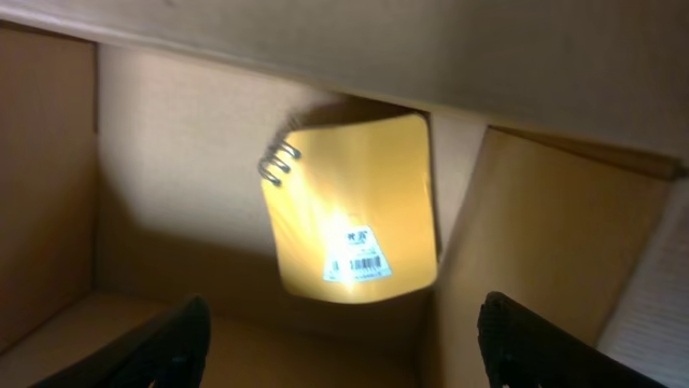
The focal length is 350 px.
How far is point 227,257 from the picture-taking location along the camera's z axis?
184mm

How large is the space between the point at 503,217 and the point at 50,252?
194 millimetres

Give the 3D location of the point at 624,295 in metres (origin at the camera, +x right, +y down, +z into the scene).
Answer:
(0.060, 0.022, 0.074)

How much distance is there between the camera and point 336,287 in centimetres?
15.9

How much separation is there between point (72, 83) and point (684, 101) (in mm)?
198

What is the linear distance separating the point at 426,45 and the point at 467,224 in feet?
0.366

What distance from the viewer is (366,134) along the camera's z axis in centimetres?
14.3

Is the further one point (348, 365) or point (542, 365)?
point (348, 365)

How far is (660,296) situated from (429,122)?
10.5 cm

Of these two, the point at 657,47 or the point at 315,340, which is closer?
the point at 657,47

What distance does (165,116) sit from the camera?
16.5cm

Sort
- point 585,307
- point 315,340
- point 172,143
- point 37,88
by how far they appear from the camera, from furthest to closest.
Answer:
point 315,340 → point 172,143 → point 37,88 → point 585,307

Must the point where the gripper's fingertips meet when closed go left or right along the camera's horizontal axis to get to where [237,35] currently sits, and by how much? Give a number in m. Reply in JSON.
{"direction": "left", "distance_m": 0.019}

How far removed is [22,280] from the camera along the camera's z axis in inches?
5.71

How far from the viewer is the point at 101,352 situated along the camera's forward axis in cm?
6.3

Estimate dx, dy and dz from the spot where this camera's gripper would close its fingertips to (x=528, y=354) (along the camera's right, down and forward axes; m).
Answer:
(0.039, -0.001, -0.023)

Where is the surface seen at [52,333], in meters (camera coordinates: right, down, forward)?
(-0.133, 0.065, 0.159)

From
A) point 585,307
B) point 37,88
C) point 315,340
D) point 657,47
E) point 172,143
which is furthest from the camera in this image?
point 315,340

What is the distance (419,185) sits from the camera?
6.00 inches

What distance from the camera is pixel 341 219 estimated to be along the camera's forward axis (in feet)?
0.498

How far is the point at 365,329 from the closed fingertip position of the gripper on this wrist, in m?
0.104

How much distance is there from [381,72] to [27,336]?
0.193 m

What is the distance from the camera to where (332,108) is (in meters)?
0.160

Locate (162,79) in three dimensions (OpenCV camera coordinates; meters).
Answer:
(-0.083, -0.052, 0.161)

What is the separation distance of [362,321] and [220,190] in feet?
0.335

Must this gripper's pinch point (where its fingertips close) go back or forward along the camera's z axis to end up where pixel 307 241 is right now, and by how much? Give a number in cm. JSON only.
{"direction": "forward", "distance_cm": 6.4}

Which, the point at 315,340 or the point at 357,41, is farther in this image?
the point at 315,340
